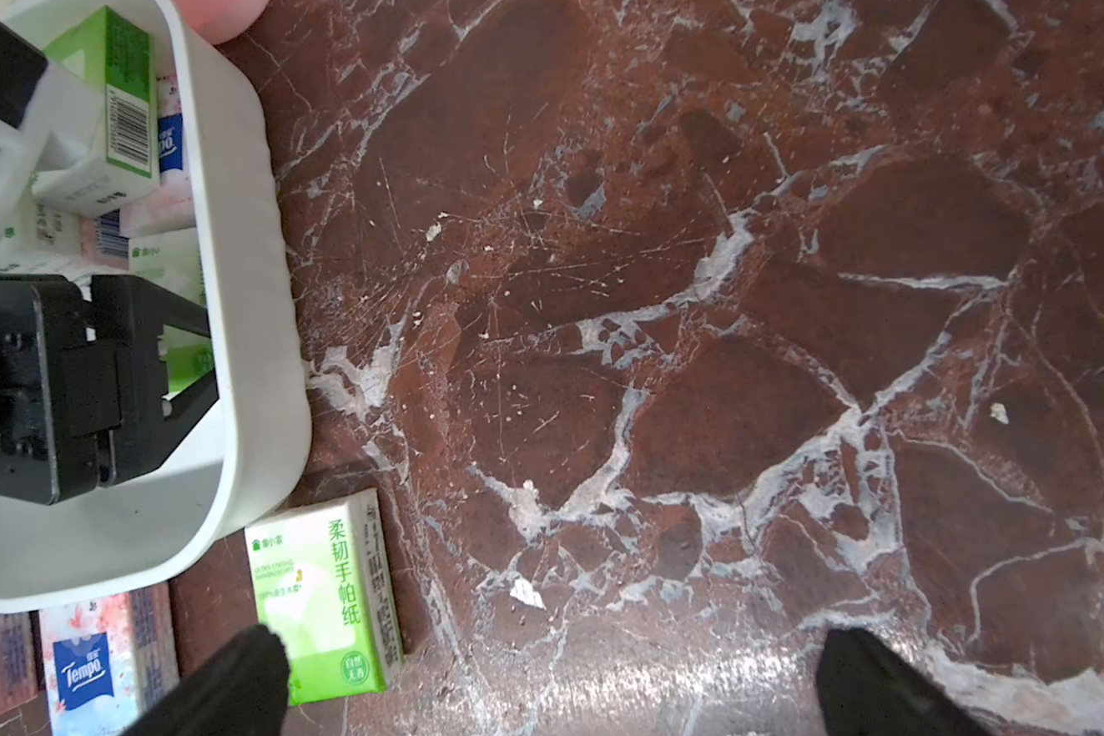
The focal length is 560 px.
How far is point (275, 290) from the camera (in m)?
0.269
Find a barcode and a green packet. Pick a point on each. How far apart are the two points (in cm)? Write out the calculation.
Barcode: at (128, 113), depth ~ 25.2 cm
Green packet: at (316, 551), depth ~ 23.9 cm
Difference in the image plane ~ 20.0 cm
Depth difference = 25.2 - 23.9 = 1.3 cm
Total distance = sqrt(difference in the image plane**2 + depth difference**2) = sqrt(20.0**2 + 1.3**2) = 20.0 cm
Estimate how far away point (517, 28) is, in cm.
27.0
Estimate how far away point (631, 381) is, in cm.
24.4
